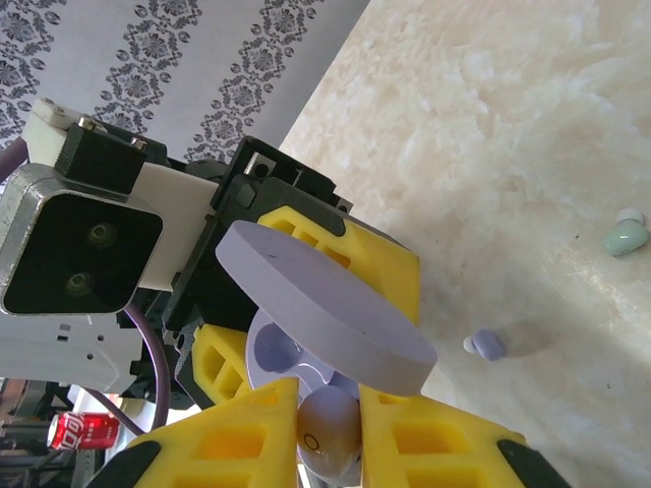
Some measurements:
the pale green earbud at (623, 238) depth (mm): 217
farthest of pixel (546, 301) and pixel (292, 170): pixel (546, 301)
camera range to the table at (509, 122) (mm): 308
the pale green earbud at (623, 238) / the table at (509, 122) distance (mm): 131
pixel (363, 83) compared to pixel (341, 245), nearer: pixel (341, 245)
dist pixel (530, 438) to pixel (341, 245) (mm): 204
estimated 3D distance, pixel (401, 215) to pixel (363, 83) (mm): 203
